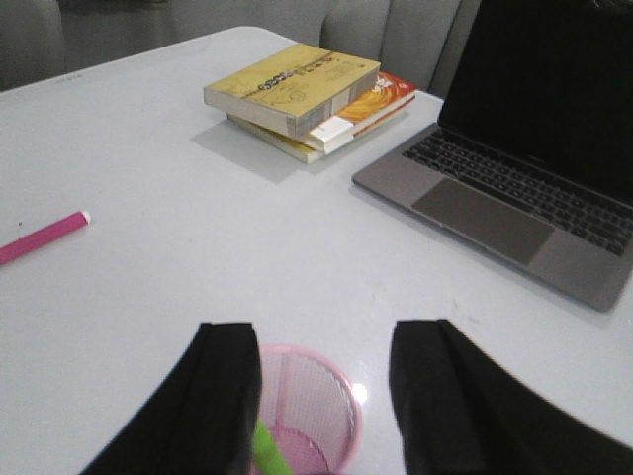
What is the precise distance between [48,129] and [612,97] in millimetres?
678

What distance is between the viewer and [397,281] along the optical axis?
0.470 metres

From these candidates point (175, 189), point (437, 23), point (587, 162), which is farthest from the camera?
point (437, 23)

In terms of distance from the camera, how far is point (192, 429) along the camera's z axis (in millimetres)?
81

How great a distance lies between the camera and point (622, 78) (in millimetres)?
546

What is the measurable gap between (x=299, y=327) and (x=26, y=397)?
0.686 feet

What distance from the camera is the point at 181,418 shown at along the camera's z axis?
0.084 meters

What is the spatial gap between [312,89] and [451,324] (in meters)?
0.542

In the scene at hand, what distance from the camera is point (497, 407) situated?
0.081m

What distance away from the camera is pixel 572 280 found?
0.478 m

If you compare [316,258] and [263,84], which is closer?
[316,258]

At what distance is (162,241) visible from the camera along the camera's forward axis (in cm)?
48.6

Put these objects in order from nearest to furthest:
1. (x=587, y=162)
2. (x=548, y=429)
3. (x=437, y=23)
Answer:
(x=548, y=429), (x=587, y=162), (x=437, y=23)

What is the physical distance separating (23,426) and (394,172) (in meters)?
0.443

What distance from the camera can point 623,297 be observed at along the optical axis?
480 mm

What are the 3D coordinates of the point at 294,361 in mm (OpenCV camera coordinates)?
(-11, 80, 289)

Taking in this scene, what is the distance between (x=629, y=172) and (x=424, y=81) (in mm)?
572

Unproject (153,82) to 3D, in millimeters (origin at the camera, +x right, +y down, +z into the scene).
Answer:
(-242, -218, 745)

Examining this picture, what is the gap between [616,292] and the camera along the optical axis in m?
0.470

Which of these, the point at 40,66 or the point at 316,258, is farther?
the point at 40,66

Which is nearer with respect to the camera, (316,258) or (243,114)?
(316,258)

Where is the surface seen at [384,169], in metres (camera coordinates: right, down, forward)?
(0.087, -0.069, 0.597)

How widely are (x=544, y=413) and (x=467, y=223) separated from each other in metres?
0.471
